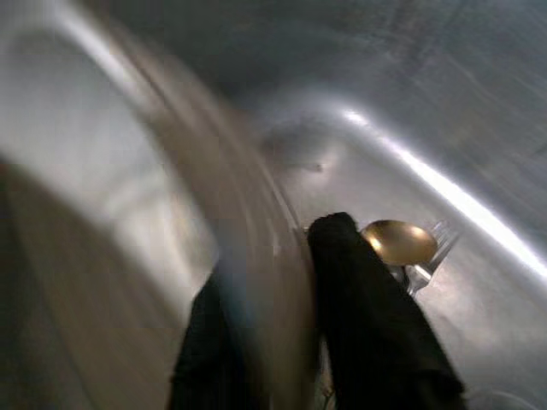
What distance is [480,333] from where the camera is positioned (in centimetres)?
26.6

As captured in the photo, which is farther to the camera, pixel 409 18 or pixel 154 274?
pixel 409 18

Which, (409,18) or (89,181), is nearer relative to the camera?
(89,181)

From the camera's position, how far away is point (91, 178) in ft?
0.513

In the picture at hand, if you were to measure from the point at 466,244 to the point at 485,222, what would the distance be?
2.6 cm

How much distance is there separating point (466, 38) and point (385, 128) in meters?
0.096

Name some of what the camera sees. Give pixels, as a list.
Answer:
- gold-coloured spoon [402,241]

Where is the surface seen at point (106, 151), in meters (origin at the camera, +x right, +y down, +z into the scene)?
(-0.072, -0.022, 0.149)

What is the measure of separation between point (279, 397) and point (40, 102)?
132 mm

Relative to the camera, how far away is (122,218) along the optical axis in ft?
0.542

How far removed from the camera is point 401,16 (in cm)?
25.2

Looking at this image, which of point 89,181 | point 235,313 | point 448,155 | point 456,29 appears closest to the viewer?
point 235,313

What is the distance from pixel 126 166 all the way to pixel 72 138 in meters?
0.024

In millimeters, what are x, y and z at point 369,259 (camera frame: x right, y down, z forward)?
(20, 12, 70)

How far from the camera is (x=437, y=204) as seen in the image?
0.308 meters

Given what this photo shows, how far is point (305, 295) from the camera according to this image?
7.1cm

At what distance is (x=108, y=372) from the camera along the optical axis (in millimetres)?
157

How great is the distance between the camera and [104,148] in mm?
148
